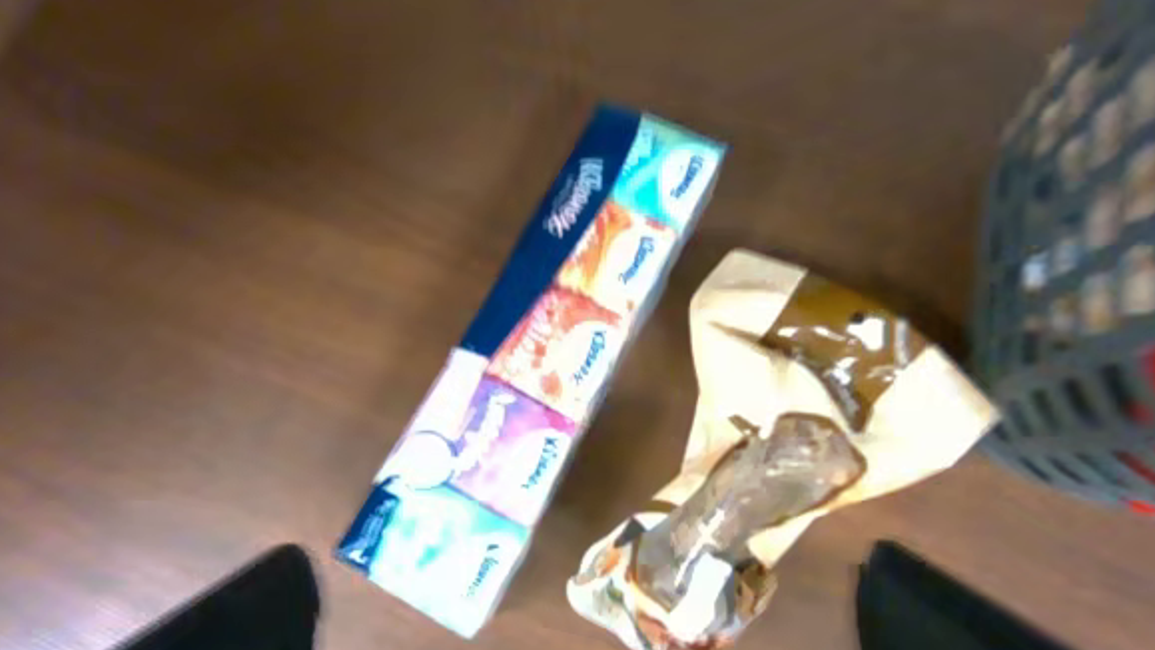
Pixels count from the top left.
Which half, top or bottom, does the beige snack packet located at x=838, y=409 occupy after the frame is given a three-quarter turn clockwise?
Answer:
Top
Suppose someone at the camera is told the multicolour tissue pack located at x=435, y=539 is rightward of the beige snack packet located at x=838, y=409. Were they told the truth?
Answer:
No
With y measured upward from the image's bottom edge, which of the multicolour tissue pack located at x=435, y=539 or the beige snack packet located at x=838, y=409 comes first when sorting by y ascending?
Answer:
The multicolour tissue pack
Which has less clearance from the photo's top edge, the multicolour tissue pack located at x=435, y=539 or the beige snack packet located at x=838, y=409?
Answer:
The beige snack packet
